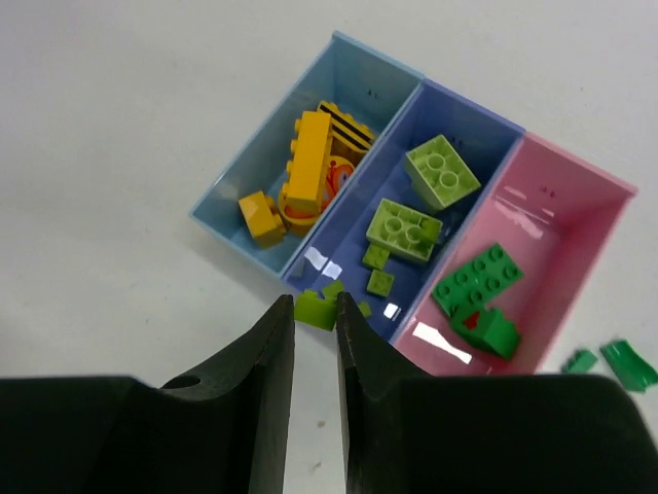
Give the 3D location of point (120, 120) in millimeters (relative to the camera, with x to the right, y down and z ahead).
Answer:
(-191, -117, 366)

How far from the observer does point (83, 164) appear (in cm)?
35.6

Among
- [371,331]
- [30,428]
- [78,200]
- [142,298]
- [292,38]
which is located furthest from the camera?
[292,38]

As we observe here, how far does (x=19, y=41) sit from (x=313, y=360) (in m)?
0.424

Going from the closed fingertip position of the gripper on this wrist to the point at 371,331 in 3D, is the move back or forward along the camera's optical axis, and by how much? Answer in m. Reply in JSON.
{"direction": "back", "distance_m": 0.045}

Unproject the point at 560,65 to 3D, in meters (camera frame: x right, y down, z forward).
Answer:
(0.202, -0.162, 0.353)

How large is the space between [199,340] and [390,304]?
0.146 meters

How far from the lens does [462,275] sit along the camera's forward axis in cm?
29.4

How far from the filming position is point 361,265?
311 mm

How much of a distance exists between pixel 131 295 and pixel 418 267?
22.6 cm

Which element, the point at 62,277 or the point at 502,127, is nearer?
the point at 502,127

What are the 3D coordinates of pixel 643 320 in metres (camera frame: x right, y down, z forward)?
(0.226, 0.051, 0.291)

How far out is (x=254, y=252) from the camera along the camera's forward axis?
31.8 centimetres

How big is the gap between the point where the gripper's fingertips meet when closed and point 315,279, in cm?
15.5

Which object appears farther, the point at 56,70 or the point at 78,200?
the point at 56,70

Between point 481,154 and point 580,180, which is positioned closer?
point 580,180

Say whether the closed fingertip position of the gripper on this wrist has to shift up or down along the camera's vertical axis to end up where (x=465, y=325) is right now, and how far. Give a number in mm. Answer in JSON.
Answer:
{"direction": "down", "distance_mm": 30}

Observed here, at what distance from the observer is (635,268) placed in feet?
0.988

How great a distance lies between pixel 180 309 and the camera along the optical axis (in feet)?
1.034

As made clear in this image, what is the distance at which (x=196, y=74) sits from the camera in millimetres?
375

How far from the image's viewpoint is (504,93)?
1.146 feet

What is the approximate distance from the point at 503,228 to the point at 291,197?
0.551 ft

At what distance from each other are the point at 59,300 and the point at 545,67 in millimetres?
455

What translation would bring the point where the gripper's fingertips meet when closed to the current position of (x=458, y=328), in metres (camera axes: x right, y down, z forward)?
(0.089, 0.033, 0.119)

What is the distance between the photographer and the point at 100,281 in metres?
0.325

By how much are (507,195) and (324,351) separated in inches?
7.18

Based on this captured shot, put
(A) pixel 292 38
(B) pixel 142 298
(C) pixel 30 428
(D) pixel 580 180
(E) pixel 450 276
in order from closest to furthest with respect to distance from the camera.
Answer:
1. (C) pixel 30 428
2. (D) pixel 580 180
3. (E) pixel 450 276
4. (B) pixel 142 298
5. (A) pixel 292 38
